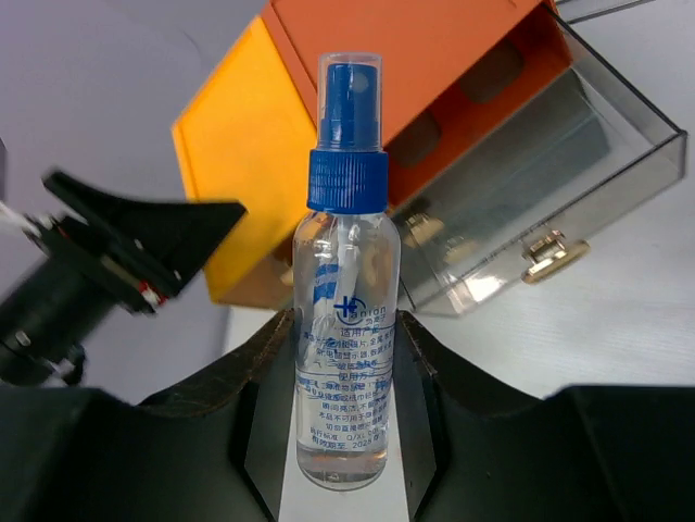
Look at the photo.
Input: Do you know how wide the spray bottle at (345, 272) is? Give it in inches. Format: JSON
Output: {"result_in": 1.2}
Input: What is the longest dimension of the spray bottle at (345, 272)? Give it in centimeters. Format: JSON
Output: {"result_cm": 12.8}
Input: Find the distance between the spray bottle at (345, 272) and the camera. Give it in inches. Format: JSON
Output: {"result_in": 4.7}
